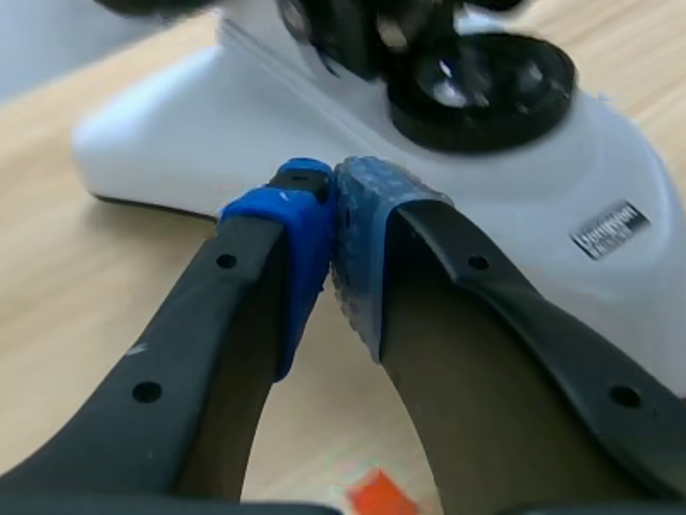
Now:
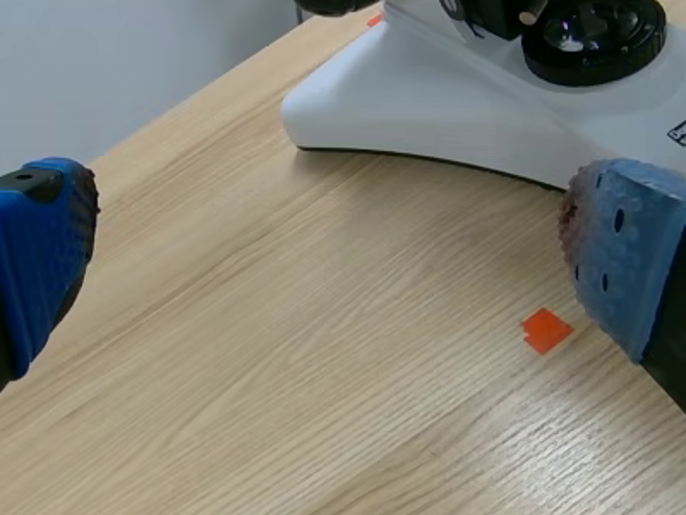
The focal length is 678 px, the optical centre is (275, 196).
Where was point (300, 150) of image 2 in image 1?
[95, 198]
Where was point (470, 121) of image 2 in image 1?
hidden
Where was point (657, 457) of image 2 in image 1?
out of view
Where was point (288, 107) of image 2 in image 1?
[81, 135]
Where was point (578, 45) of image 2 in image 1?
[461, 99]
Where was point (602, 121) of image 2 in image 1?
[485, 208]
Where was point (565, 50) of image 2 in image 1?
[442, 103]
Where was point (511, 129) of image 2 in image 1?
hidden
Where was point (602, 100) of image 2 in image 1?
[487, 178]
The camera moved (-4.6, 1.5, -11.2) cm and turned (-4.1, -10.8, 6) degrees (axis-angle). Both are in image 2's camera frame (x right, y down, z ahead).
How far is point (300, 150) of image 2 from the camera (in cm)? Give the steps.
In image 1: (95, 198)
Lens distortion: small
With the camera's turn undone = (95, 198) rotated by (4.1, 10.8, -6) degrees = (225, 162)
Parallax in x = 225 - 300 = -75 px
Pixels from centre = 225 - 275 = -50 px
Depth = (focal length * move right - pixels from centre * move ahead) / parallax = (678 * (-4.6) - (-50) * (-11.2)) / (-75) = (-3118.8 - 560) / (-75) = -3678.8 / (-75) = 49.1 cm
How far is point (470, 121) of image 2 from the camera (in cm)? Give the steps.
In image 1: hidden, so can't triangulate
Depth ≈ 37.1 cm
